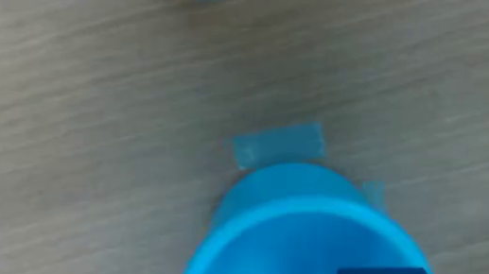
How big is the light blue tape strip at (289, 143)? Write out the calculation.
Real size: about 4.4 cm
Opposite edges: (233, 152), (323, 139)
Apparent size = sqrt((323 - 233)^2 + (152 - 139)^2) = 91 px
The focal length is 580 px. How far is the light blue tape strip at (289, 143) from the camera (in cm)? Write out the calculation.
Distance from the camera = focal length * real size / apparent size = 580 * 4.4 / 91 = 28.0 cm
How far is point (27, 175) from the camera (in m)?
0.280
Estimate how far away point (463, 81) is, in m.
0.277
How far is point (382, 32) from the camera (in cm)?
27.0
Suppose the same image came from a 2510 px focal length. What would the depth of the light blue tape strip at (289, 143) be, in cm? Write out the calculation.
Distance from the camera = focal length * real size / apparent size = 2510 * 4.4 / 91 = 121.4 cm
